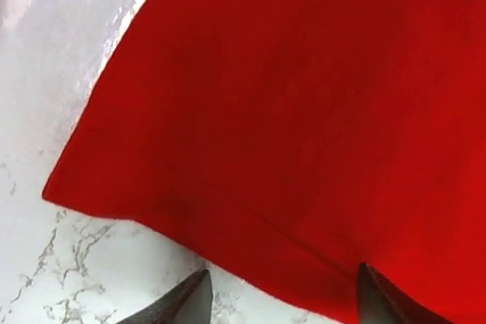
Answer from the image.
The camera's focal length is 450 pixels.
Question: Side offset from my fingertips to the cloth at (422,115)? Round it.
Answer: Right 0.04 m

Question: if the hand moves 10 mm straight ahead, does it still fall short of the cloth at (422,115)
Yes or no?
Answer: Yes

